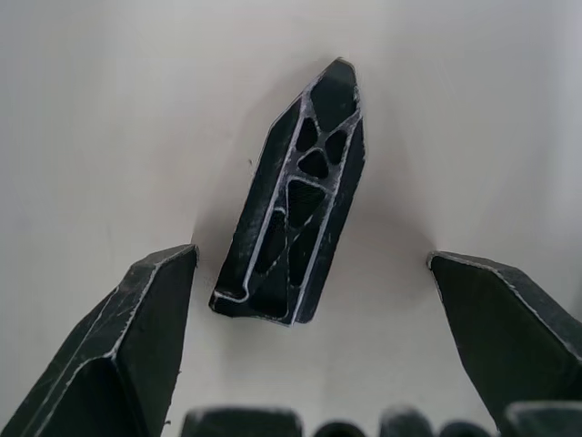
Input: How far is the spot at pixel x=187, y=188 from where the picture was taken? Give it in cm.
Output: 10.0 centimetres
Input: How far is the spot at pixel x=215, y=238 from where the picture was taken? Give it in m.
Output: 0.101 metres
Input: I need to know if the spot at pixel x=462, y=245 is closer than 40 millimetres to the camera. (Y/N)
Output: N
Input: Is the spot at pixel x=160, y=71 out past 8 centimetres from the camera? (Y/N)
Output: Y
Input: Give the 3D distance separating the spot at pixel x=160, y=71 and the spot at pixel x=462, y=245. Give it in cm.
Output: 9.8 centimetres
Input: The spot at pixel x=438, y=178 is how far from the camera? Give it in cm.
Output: 9.9 centimetres
